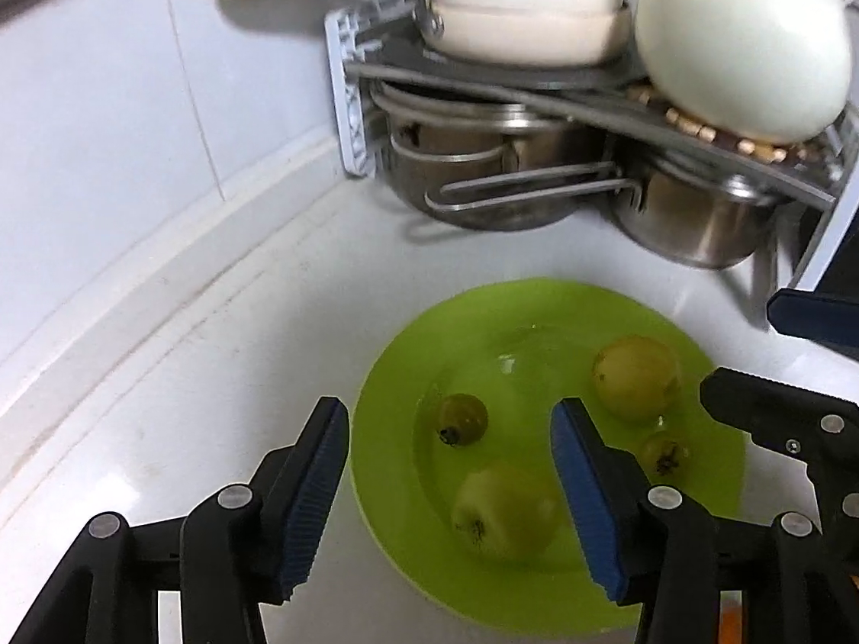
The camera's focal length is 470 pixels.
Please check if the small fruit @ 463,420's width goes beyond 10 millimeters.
Yes.
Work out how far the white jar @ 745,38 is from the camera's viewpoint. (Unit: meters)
Depth: 0.189 meters.
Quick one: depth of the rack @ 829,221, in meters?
0.214 meters or so.
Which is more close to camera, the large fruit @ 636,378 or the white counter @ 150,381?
Closer: the large fruit
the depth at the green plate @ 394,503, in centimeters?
That's 21.0 centimeters.
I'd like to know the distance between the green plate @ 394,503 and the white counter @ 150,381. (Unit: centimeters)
Straight line: 19.7 centimeters.
